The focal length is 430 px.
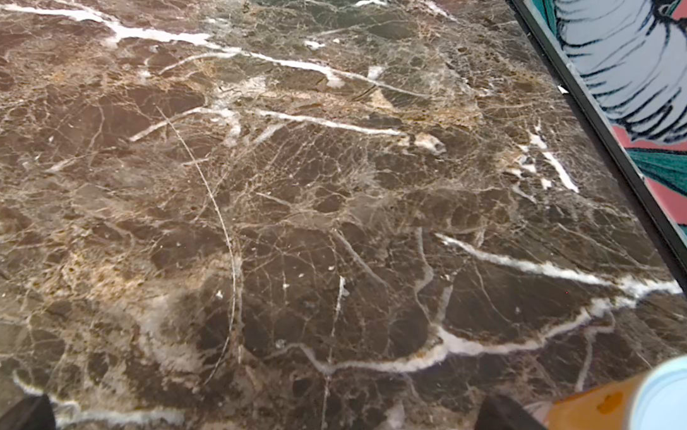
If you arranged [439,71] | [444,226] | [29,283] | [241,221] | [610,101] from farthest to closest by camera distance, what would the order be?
1. [610,101]
2. [439,71]
3. [444,226]
4. [241,221]
5. [29,283]

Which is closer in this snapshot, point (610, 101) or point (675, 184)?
point (675, 184)

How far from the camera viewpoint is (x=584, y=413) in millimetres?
139

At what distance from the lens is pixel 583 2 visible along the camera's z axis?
396 mm

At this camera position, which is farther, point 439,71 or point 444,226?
point 439,71

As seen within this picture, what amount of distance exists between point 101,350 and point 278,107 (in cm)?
14.3

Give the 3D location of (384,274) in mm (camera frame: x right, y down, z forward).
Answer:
(16, 24, 196)

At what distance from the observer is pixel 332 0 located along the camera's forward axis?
0.296 metres

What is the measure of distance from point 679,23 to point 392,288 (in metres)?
0.285

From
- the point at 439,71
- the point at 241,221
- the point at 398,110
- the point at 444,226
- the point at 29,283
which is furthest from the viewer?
the point at 439,71

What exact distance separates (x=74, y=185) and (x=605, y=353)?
0.239m

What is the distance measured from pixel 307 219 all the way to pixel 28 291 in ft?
0.390

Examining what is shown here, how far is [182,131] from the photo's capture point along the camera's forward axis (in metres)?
0.204

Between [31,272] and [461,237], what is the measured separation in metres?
0.190

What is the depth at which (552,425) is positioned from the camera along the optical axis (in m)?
0.149

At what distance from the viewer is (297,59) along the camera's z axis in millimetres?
254

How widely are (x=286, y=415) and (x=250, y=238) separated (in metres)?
0.067

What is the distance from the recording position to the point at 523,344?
19.9 cm

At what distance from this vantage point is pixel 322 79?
25.1 centimetres

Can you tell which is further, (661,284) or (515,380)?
(661,284)

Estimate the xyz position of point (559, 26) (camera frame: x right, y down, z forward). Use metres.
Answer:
(0.191, -0.162, 0.419)

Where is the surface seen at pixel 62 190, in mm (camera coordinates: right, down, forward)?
(-126, -9, 170)

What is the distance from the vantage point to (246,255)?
18.1 cm
